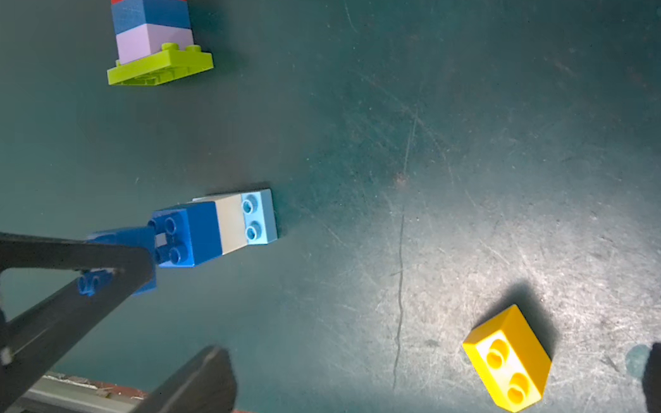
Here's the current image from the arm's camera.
What's the distance between the spot at pixel 610,25 and the spot at pixel 273,408, in m?
0.309 meters.
Can you tell how far the spot at pixel 544,35 is from the camera, in m?
0.178 meters.
The spot at pixel 593,353 and the spot at pixel 186,367: which one is nearer to the camera?
The spot at pixel 186,367.
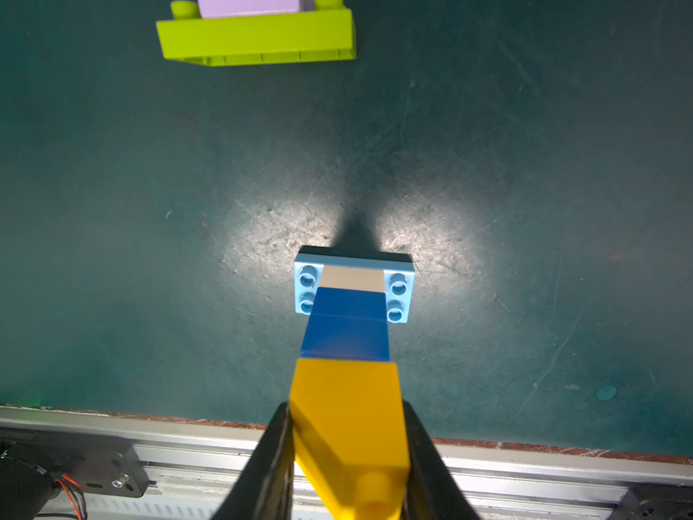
What's the distance between the spot at pixel 52,489 and the spot at pixel 46,223, in m?
0.247 meters.
Can you tell how far the spot at pixel 58,473 is from the camera, in m?
0.251 meters.
The spot at pixel 52,489 and the spot at pixel 217,292: which one is nearer to the camera?
The spot at pixel 217,292.
